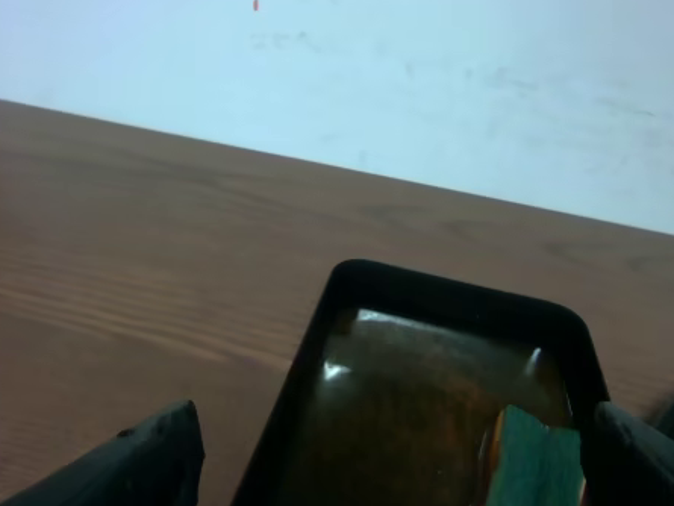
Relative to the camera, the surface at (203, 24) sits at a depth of 21.5 in.
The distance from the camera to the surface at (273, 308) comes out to 14.6 in.
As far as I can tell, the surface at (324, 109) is 22.4 in from the camera.
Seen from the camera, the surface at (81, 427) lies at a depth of 10.7 in.
